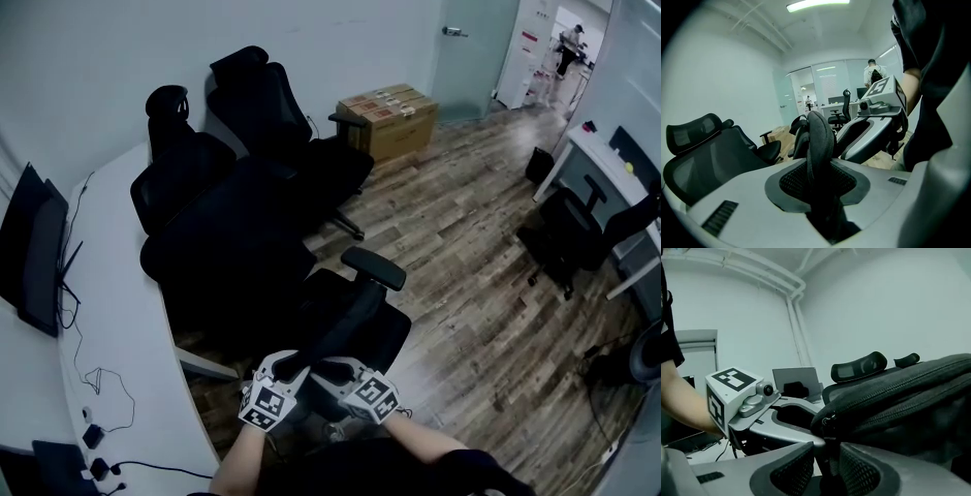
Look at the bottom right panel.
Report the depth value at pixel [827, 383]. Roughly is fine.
About 171 cm.
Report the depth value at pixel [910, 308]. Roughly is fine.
About 108 cm.
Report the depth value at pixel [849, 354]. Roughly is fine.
About 154 cm.
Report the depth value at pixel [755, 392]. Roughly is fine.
About 16 cm.
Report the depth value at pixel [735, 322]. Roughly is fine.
About 106 cm.
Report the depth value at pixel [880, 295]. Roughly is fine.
About 130 cm.
